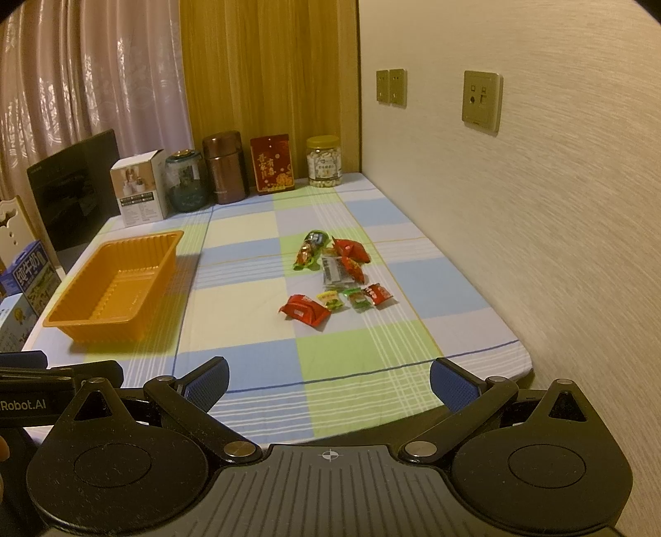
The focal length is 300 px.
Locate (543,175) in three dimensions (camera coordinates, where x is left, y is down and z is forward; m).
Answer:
(-0.251, -0.129, 0.280)

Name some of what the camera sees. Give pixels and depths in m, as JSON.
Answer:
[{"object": "empty orange plastic tray", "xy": [74, 326], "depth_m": 0.342}, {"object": "larger red packet", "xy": [305, 310], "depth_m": 0.423}, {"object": "green packet", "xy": [309, 250], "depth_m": 0.545}]

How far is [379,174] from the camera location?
80.6 cm

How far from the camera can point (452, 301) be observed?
1.456 ft

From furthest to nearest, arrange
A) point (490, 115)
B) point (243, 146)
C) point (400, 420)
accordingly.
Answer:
point (243, 146) → point (490, 115) → point (400, 420)

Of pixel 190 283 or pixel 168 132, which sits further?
pixel 168 132

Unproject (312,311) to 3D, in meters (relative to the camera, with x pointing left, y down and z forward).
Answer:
(0.020, 0.034, 0.419)

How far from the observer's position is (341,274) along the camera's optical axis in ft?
1.569

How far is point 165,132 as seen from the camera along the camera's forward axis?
4.589 ft

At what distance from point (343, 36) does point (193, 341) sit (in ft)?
2.856

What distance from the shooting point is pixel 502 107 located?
1.008ft

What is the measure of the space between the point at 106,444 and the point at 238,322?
1.302 ft

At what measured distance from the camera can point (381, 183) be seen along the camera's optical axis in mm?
809

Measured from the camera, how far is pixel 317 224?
668 mm

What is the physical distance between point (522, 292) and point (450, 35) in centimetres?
41.9

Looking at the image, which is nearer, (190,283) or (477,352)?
(477,352)

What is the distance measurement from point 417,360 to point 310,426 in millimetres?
151

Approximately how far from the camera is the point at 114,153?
94.0 cm
